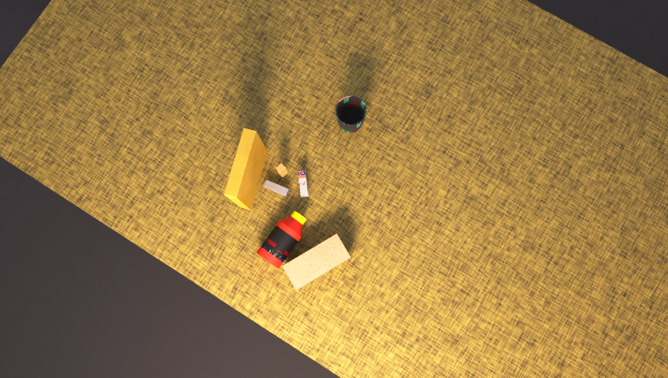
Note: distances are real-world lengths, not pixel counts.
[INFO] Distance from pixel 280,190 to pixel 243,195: 11.8 cm
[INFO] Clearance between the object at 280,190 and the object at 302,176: 2.3 cm
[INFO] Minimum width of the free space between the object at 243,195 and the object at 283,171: 3.4 cm
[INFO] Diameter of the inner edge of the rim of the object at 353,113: 5.7 cm
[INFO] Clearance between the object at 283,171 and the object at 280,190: 1.9 cm
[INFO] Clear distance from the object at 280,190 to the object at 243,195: 1.4 cm
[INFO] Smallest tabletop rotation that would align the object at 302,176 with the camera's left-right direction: 83°
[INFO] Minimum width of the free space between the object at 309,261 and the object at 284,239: 0.5 cm
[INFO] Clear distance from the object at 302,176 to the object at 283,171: 2.2 cm
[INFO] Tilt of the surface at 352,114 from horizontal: 1°
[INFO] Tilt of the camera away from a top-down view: 10°
